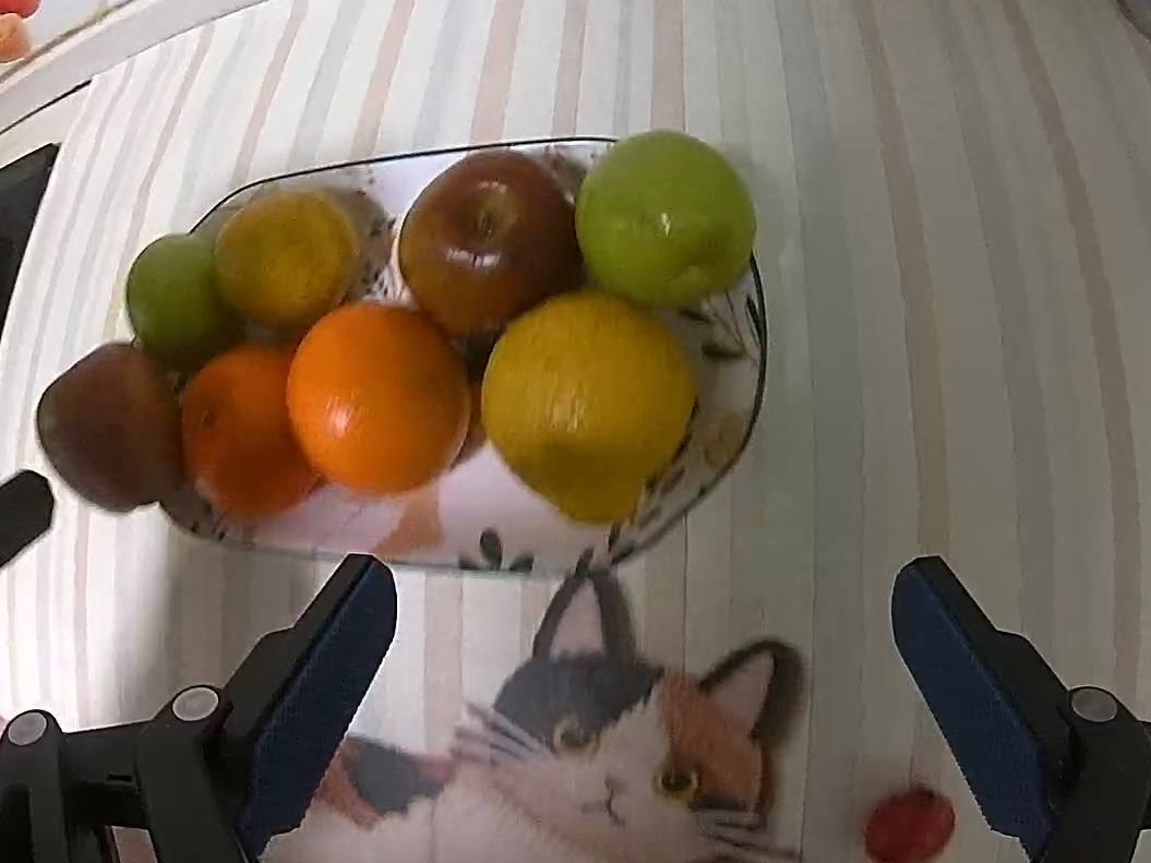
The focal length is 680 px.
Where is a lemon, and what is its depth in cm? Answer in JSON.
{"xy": [588, 387], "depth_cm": 17.8}
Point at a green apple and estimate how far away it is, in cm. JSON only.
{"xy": [660, 215], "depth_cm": 18.9}
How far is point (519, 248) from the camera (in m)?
0.199
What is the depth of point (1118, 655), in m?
0.195
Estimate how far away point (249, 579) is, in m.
0.243
